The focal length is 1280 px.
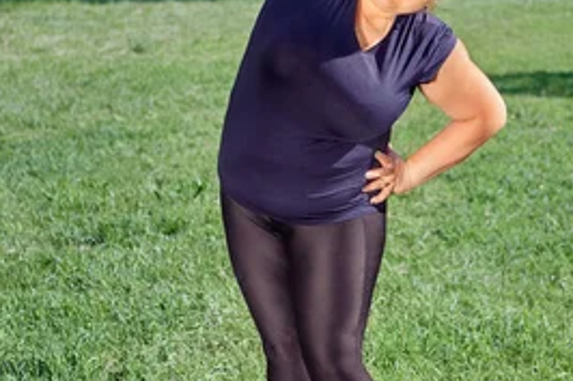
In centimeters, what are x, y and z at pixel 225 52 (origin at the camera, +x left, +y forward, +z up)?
(81, 1709, 183)

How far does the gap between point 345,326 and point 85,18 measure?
19178mm

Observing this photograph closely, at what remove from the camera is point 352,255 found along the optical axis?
366 centimetres

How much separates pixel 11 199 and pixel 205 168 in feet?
5.14

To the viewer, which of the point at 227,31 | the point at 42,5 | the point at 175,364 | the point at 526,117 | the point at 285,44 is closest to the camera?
the point at 285,44

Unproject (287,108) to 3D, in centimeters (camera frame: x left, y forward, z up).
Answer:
(0, 354, 23)

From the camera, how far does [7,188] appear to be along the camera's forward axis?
8.80m

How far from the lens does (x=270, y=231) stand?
369 cm

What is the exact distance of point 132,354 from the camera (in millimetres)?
5636

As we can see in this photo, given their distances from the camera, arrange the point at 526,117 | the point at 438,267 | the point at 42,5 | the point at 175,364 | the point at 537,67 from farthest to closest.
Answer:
the point at 42,5, the point at 537,67, the point at 526,117, the point at 438,267, the point at 175,364

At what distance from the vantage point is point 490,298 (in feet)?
21.3

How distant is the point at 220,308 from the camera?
6320mm

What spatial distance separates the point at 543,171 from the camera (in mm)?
9714

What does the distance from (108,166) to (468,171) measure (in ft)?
9.01

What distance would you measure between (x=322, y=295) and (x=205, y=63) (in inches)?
485

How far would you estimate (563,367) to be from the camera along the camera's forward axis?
548 cm

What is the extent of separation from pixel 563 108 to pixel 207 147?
443 centimetres

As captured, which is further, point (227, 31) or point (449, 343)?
point (227, 31)

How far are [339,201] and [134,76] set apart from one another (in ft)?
37.2

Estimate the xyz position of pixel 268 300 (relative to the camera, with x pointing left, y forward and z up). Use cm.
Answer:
(5, 378, -32)

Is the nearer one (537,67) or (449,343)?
(449,343)

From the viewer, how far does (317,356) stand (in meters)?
3.73
